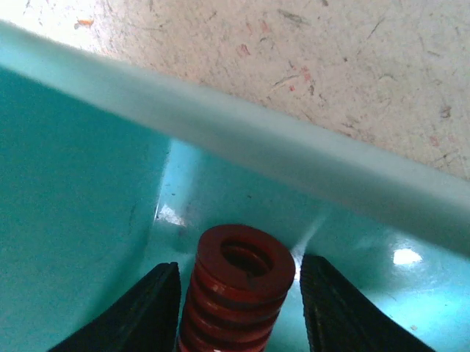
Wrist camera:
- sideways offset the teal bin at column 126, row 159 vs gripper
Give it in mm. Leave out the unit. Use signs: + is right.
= -31
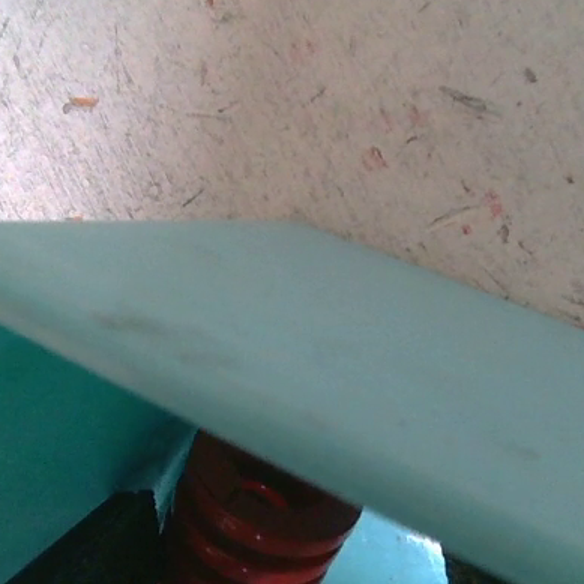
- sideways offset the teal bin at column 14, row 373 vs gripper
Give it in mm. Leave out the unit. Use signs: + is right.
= -27
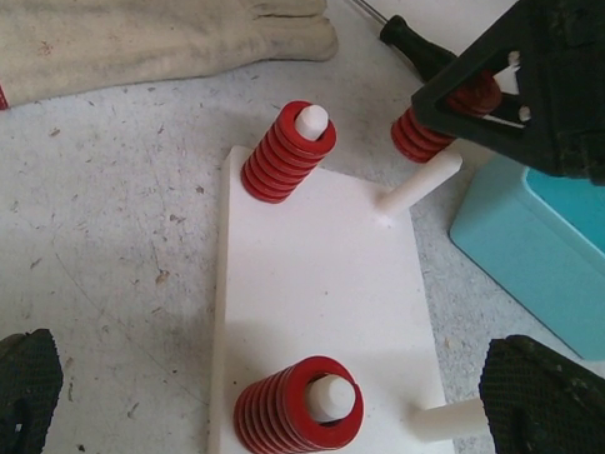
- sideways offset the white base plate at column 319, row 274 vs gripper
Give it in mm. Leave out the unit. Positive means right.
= 22
